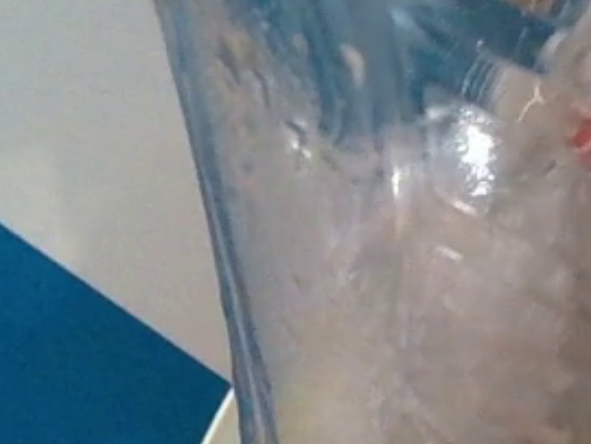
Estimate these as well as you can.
- Roughly how far is point (134, 86) from point (84, 25) in the actual scene? No need to be exact.
- Approximately 3cm
- Depth of point (36, 51) from the viewer? No need to be exact.
- Approximately 36cm
- Please tell me the depth of point (134, 86) as seen from the camera. No need to be exact.
- Approximately 38cm
